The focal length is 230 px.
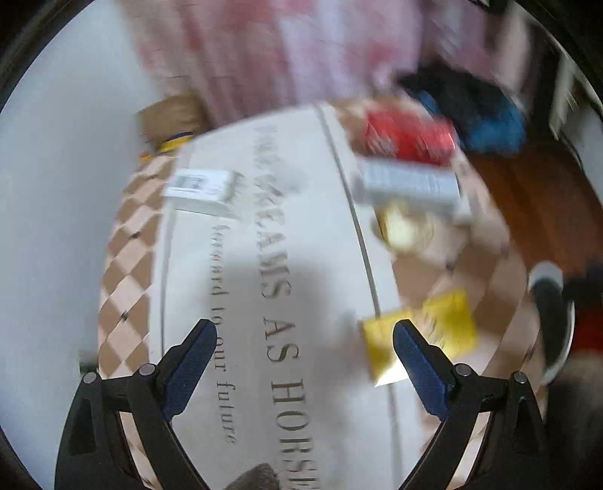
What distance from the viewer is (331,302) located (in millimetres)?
199

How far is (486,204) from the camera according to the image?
20.9 cm

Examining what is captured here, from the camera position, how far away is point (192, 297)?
0.222 m

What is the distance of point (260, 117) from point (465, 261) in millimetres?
356

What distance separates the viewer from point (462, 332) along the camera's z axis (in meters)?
0.160

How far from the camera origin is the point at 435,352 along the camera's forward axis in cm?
7.5

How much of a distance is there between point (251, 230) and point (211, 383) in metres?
0.163

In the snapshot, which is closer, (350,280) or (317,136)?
(350,280)

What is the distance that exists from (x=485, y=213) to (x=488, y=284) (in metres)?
0.088

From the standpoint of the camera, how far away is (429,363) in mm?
70

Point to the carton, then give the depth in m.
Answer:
(407,181), 0.196 m

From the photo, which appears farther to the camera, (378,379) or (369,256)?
(369,256)

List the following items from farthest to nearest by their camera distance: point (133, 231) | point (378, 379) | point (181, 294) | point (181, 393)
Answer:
point (133, 231)
point (181, 294)
point (378, 379)
point (181, 393)

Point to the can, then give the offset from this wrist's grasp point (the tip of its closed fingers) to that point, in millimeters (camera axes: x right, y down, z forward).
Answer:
[407,137], offset (107, -155, 67)

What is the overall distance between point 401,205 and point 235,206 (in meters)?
0.182

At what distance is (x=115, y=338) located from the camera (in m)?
0.215

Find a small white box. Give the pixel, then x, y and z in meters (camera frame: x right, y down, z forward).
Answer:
[199, 186], at (-0.118, -0.078, 0.236)

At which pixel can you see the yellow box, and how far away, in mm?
(455, 325), 163 mm

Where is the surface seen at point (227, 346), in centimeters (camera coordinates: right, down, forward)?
(-7.1, 8.5, 19.7)

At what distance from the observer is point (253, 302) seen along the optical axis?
0.689ft

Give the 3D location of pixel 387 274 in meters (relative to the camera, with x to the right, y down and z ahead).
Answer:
(0.076, 0.018, 0.200)
